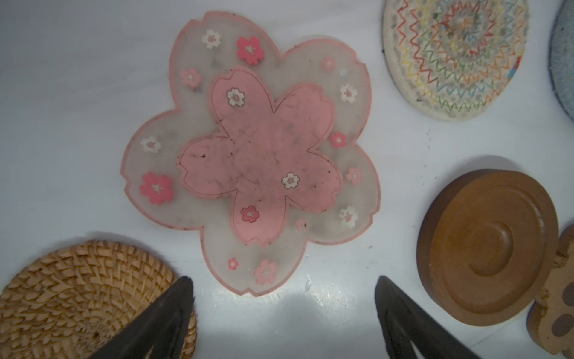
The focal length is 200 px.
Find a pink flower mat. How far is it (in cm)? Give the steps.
Location: (257, 161)
Edge pixels: (210, 269), (316, 40)
Size in the image = √((316 - 210)² + (269 - 40)²) = 252 px
Actual size ≈ 15.4 cm
Depth = focal length × actual size / size in the image = 200 × 15.4 / 252 = 12.2 cm
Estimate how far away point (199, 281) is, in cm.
13.2
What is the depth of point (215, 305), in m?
0.135
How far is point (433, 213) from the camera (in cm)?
14.8
